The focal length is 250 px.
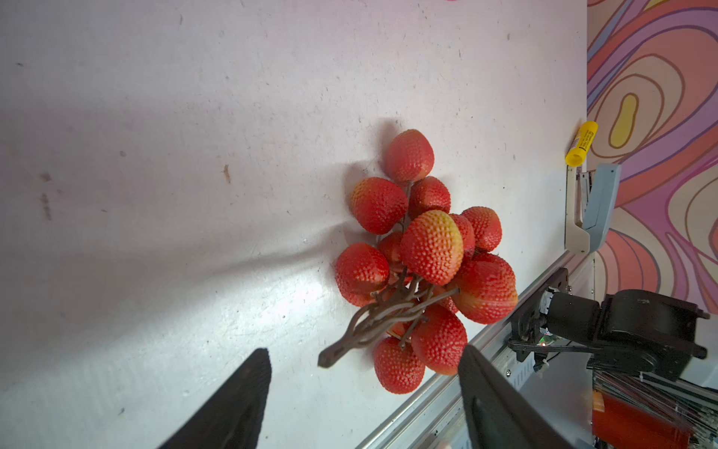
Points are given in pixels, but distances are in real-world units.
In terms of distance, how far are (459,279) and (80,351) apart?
0.641ft

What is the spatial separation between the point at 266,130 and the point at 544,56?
43.3 cm

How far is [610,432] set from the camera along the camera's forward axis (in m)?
0.622

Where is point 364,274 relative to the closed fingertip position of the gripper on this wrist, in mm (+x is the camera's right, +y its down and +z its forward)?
(3, -20, 59)

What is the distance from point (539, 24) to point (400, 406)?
492 mm

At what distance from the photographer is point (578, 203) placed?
1.498ft

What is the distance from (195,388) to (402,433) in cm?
19.0

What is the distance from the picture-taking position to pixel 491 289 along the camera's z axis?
0.513ft

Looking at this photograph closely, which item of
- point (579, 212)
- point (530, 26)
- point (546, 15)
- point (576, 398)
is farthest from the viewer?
point (576, 398)

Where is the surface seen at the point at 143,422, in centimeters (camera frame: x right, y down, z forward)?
(-10.7, 9.3, 12.3)

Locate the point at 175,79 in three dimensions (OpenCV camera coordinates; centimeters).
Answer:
(-9.1, -6.5, 12.3)

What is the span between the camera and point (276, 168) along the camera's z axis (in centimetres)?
15.3

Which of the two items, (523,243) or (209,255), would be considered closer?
(209,255)

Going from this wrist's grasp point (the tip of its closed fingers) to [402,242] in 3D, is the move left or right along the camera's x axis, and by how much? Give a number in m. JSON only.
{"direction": "right", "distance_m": 0.027}

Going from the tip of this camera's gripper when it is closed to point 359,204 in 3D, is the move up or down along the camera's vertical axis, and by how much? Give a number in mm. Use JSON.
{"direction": "up", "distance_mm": 61}

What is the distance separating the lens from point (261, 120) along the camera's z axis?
0.482 ft

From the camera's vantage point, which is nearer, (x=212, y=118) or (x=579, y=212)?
(x=212, y=118)

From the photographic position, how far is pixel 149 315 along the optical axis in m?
0.122

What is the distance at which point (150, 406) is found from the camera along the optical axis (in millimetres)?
124

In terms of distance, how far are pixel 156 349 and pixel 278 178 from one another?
10.3cm

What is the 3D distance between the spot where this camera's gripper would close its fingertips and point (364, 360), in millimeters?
121

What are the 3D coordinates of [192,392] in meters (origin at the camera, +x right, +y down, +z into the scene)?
(-0.090, 0.086, 0.135)

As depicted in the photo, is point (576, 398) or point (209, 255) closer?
point (209, 255)

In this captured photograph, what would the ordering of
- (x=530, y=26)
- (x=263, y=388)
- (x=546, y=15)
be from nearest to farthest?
(x=263, y=388) < (x=530, y=26) < (x=546, y=15)

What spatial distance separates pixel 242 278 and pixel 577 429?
81.5 cm

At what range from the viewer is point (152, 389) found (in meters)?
0.125

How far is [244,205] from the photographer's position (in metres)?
0.144
